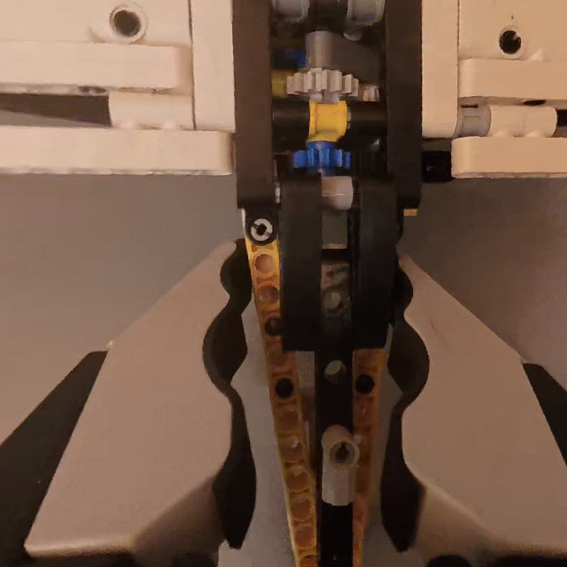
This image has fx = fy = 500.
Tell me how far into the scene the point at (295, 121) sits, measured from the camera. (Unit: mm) 109
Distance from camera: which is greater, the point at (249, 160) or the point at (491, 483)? point at (249, 160)
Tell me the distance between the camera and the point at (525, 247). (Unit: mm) 201
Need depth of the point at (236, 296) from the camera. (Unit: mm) 116
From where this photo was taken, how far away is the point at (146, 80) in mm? 104
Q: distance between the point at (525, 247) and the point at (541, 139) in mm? 100
